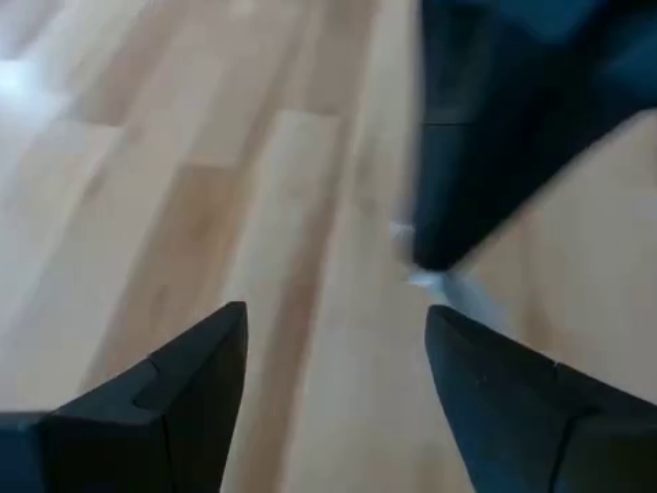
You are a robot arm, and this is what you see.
Query: Pick the nearer of the spot at pixel (78,52) and the spot at pixel (214,285). Format: JSON
Result: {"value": "spot at pixel (214,285)"}
Query: Pick the nearer of the spot at pixel (65,169) and the spot at pixel (69,367). Format: JSON
Result: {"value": "spot at pixel (69,367)"}
Query: Pick the nearer of the spot at pixel (56,149) and the spot at pixel (419,351). Format: JSON
Result: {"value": "spot at pixel (419,351)"}
Query: camera to the spot at pixel (362,218) distance pls
Use inches. Roughly is fine. Format: JSON
Result: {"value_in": 9}
